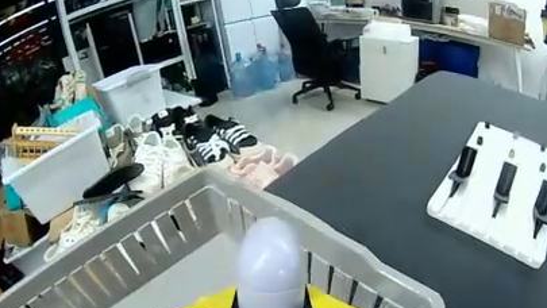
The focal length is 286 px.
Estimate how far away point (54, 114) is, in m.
0.930
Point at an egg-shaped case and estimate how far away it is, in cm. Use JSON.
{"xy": [272, 288], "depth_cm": 8.3}
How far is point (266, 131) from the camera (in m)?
2.255
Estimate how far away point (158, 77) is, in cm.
120.8
